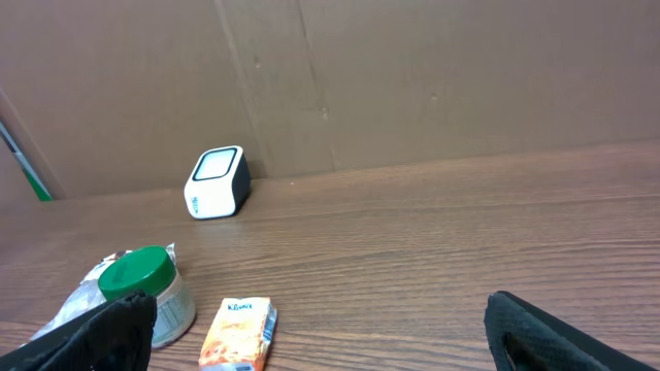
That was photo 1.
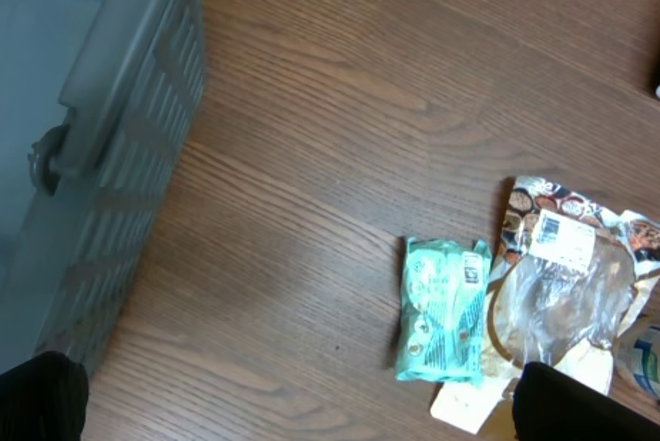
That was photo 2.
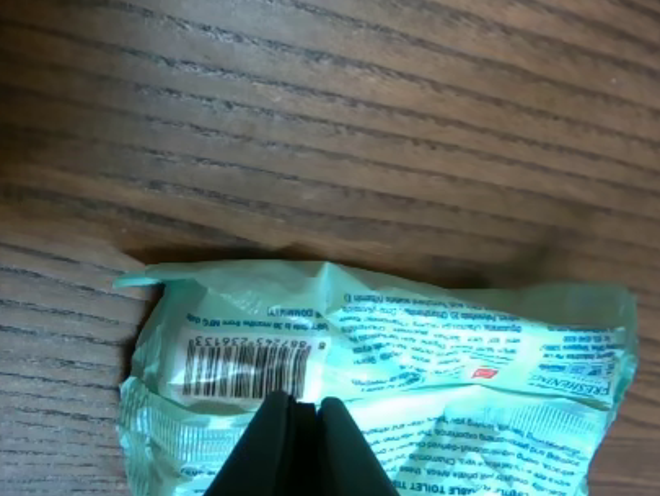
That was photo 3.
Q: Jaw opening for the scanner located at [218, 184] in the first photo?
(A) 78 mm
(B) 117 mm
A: (B)
